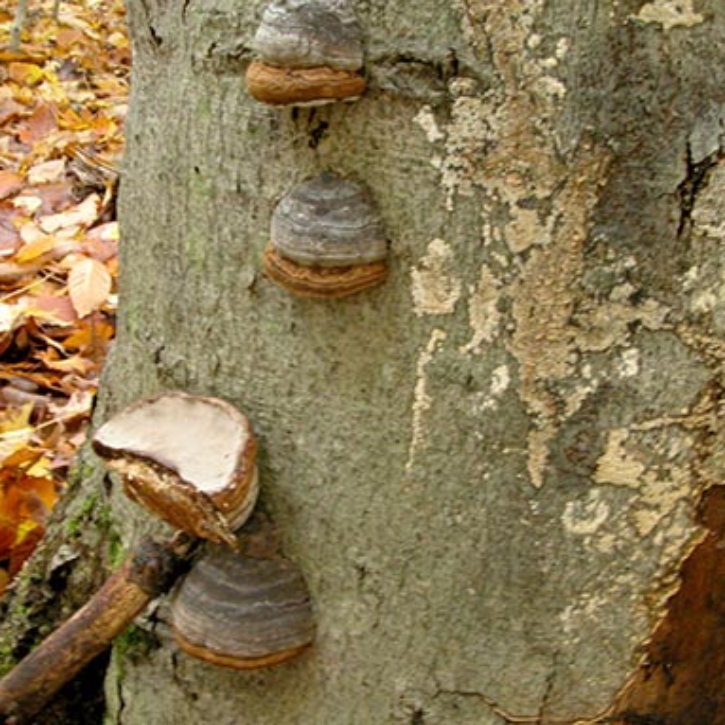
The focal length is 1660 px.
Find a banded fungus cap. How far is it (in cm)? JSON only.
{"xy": [186, 462], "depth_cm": 104.7}
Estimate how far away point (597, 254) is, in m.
1.005
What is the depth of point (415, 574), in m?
1.092
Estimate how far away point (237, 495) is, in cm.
104.9
